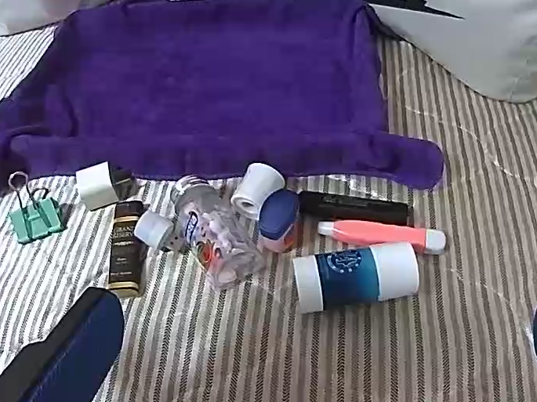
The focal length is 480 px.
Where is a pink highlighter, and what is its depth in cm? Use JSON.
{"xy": [356, 231], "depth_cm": 32.8}
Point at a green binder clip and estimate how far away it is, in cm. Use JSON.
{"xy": [38, 217], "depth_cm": 32.6}
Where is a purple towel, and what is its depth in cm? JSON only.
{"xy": [164, 90], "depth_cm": 43.4}
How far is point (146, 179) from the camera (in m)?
0.37
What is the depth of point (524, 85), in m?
0.41
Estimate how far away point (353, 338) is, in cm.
28.4
